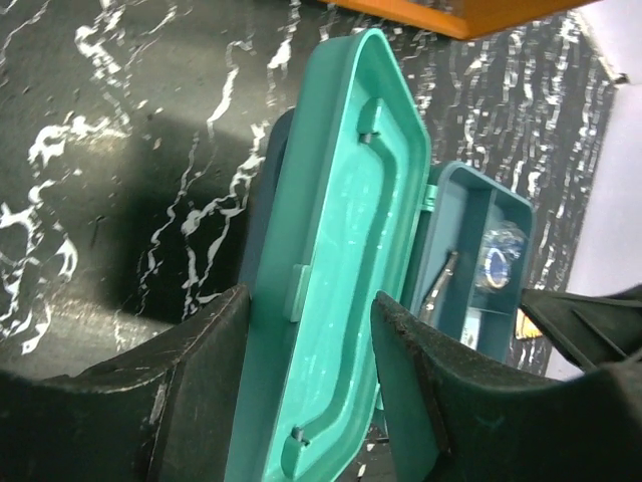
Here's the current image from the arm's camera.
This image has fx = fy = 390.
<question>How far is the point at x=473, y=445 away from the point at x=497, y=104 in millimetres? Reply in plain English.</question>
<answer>Approximately 577 millimetres.</answer>
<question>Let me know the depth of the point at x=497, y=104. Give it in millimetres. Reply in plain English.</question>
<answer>Roughly 538 millimetres.</answer>
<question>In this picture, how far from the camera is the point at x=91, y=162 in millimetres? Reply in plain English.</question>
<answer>Around 263 millimetres.</answer>
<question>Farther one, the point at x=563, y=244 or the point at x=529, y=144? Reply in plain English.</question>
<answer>The point at x=563, y=244 lies farther out.</answer>
